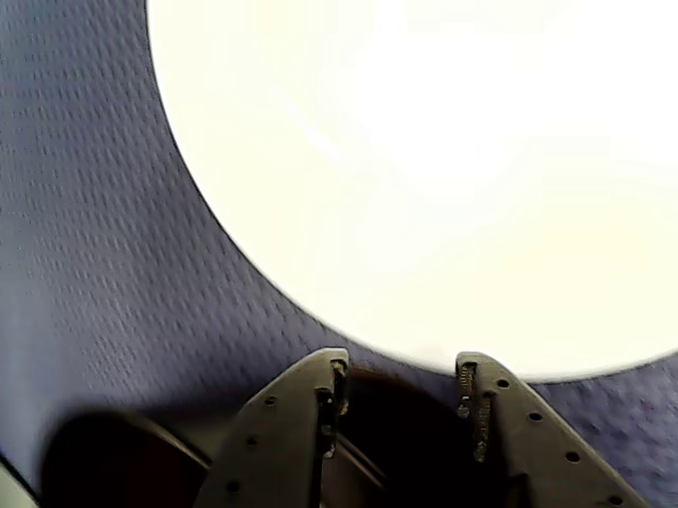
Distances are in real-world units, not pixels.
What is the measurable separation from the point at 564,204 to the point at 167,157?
154mm

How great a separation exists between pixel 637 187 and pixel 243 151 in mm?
132

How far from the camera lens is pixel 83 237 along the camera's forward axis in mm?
262

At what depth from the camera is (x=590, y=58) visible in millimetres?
145

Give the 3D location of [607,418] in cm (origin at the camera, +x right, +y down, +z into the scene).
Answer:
(6.9, 5.1, 15.9)

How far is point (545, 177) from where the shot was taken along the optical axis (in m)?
0.160

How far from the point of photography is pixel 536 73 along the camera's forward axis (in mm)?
156

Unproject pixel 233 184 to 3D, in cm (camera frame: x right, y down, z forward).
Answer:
(-5.2, -2.3, 19.8)

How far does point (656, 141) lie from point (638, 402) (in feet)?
0.250

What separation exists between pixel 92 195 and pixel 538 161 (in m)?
0.208

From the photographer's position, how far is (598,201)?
0.151 metres

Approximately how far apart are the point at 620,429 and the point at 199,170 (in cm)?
16.6

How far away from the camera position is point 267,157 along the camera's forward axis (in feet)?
0.653

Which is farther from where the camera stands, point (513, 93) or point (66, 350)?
point (66, 350)

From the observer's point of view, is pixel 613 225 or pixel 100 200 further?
pixel 100 200

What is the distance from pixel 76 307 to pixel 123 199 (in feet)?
0.273

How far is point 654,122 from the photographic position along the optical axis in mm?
137

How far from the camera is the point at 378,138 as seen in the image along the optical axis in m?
0.190

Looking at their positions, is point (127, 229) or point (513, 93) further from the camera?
point (127, 229)

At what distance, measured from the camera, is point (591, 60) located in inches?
5.70

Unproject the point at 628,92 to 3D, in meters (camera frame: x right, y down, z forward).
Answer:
(0.068, -0.043, 0.140)
